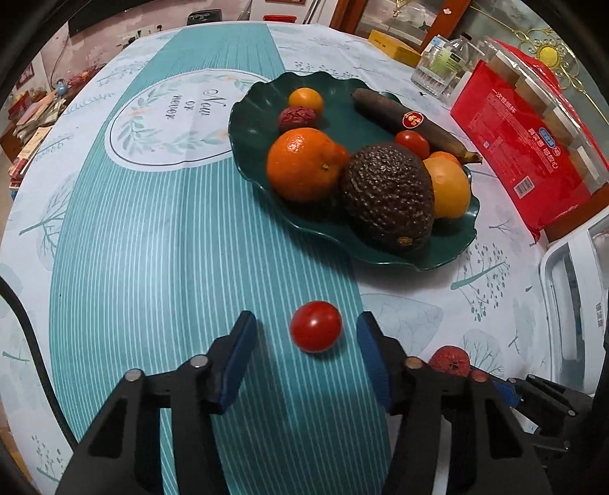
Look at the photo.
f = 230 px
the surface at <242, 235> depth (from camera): 15 cm.
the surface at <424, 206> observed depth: 12 cm.
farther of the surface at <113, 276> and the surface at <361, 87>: The surface at <361, 87>.
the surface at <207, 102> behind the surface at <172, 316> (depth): 7 cm.
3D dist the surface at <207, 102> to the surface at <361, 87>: 18 cm.
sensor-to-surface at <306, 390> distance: 12 cm.
